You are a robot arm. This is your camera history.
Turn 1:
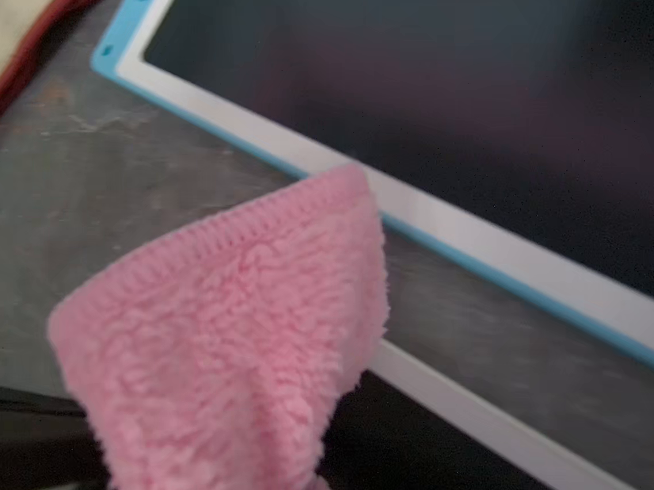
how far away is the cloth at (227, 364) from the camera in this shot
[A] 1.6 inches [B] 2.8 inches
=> [B] 2.8 inches
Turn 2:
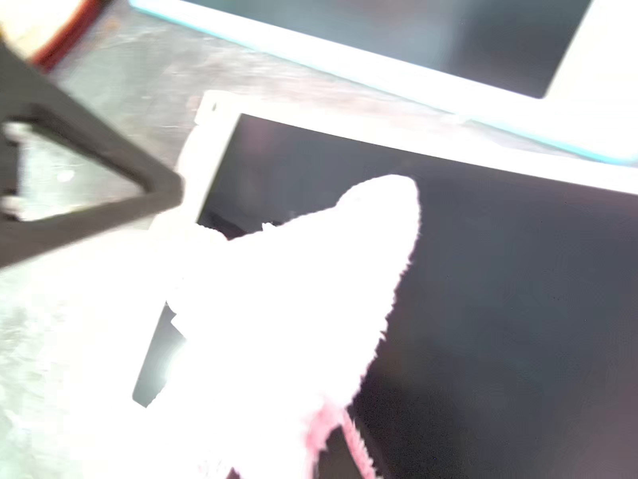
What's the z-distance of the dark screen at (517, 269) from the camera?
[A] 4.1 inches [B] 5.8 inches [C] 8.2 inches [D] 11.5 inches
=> [A] 4.1 inches
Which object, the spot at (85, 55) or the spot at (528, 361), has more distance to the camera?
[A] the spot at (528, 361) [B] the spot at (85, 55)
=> [B] the spot at (85, 55)
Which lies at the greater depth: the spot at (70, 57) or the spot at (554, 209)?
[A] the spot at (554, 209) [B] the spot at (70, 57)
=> [B] the spot at (70, 57)
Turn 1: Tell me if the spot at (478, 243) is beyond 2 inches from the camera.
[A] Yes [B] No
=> [A] Yes
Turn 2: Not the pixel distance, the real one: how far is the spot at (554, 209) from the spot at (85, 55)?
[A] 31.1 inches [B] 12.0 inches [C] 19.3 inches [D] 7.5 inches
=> [B] 12.0 inches
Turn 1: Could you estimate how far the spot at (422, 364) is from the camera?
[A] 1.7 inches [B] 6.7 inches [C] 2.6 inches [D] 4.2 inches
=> [D] 4.2 inches
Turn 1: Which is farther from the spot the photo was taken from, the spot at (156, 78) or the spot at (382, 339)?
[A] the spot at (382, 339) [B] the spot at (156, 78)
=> [B] the spot at (156, 78)
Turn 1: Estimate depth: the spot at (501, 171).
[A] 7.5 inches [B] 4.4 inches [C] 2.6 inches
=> [B] 4.4 inches
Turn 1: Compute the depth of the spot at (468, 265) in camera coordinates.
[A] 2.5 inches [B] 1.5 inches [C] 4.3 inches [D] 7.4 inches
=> [C] 4.3 inches
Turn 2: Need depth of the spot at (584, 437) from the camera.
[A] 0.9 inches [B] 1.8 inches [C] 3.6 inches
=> [C] 3.6 inches
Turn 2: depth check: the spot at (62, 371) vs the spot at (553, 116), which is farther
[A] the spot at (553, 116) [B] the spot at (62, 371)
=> [B] the spot at (62, 371)
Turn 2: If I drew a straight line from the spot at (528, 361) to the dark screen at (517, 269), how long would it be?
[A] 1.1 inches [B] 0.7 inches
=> [A] 1.1 inches
